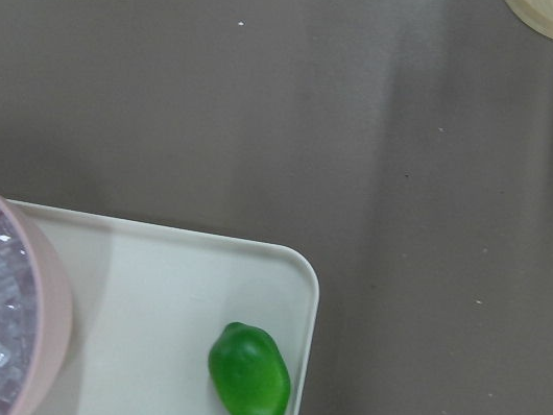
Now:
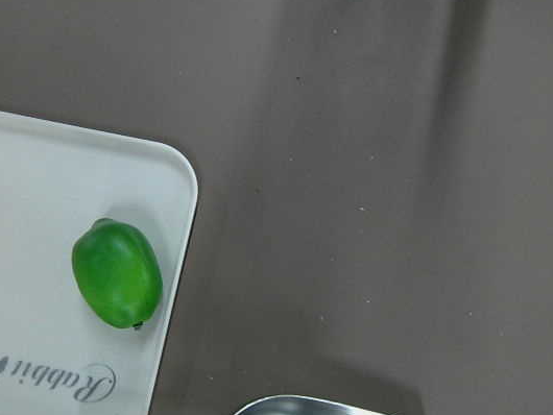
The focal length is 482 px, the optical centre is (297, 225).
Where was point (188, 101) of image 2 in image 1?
[301, 202]
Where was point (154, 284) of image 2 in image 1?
[287, 388]
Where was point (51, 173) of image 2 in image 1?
[175, 275]
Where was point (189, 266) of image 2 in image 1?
[311, 362]
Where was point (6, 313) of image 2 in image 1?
[137, 412]
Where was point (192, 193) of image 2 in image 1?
[313, 293]
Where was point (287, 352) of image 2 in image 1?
out of view
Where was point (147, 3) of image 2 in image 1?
[258, 110]
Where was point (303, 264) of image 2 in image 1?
[423, 359]
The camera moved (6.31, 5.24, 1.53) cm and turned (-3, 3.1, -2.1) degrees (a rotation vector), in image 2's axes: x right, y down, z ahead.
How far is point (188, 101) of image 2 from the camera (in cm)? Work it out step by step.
Same point in image 1: (301, 202)
Lens distortion: small
Without the rotation = (301, 202) rotated by (3, -3.1, 2.1) degrees = (276, 176)
Parallax in x = 276 − 188 = 88 px
Pixels from centre = 276 − 297 = -21 px
Depth = (focal length × move right − pixels from centre × move ahead) ÷ parallax = (482 × 6.31 − (-21) × 1.53) ÷ 88 = (3041.42 − (-32.13)) ÷ 88 = 3073.55 ÷ 88 = 34.9 cm
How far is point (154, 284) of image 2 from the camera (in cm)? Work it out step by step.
Same point in image 1: (287, 388)
Lens distortion: small
Without the rotation = (287, 388) rotated by (3, -3.1, 2.1) degrees = (256, 360)
Parallax in x = 256 − 154 = 102 px
Pixels from centre = 256 − 297 = -41 px
Depth = (focal length × move right − pixels from centre × move ahead) ÷ parallax = (482 × 6.31 − (-41) × 1.53) ÷ 102 = (3041.42 − (-62.73)) ÷ 102 = 3104.15 ÷ 102 = 30.4 cm
